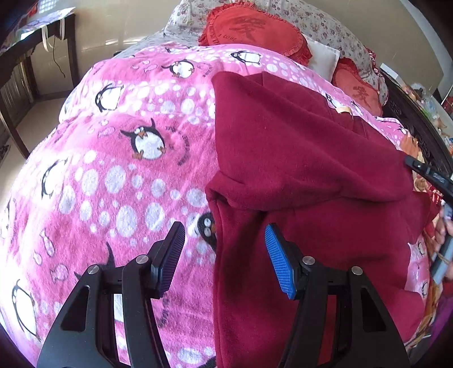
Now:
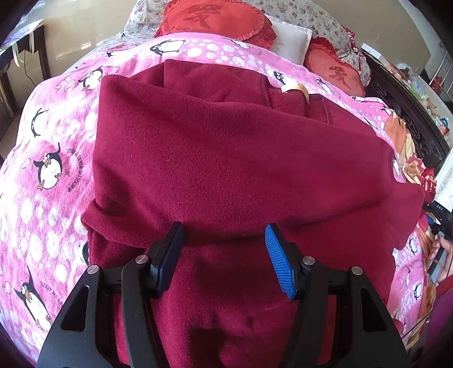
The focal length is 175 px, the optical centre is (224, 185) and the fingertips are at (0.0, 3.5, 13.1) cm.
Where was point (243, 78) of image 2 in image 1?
[316, 98]
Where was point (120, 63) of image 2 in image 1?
[204, 61]
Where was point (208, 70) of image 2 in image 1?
[295, 87]
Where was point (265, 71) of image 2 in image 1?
[320, 93]
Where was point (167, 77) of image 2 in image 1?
[266, 86]
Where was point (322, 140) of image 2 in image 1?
[364, 150]
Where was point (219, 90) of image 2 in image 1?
[306, 104]
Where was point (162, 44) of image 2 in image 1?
[241, 53]
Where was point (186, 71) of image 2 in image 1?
[280, 85]
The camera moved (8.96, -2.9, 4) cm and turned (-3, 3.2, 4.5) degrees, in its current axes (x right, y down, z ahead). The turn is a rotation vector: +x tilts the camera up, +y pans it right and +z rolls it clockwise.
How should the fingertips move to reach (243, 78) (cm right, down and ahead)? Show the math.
In image 1: (316, 98)
Lens distortion: too large to triangulate
Depth by eye ≈ 16.4 cm
Right of the camera ≈ 2.1 cm
Down from the camera ≈ -11.6 cm
Offset = (right, down, depth) - fingertips = (2.1, -11.6, 16.4) - (0.0, 3.5, 13.1) = (2.1, -15.1, 3.3) cm
Between the fingers? no
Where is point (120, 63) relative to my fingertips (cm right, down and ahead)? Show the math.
In image 1: (204, 61)
Lens distortion: too large to triangulate
Depth by eye ≈ 16.7 cm
Right of the camera ≈ -14.5 cm
Down from the camera ≈ -17.1 cm
Offset = (right, down, depth) - fingertips = (-14.5, -17.1, 16.7) - (0.0, 3.5, 13.1) = (-14.5, -20.6, 3.6) cm
Between the fingers? no
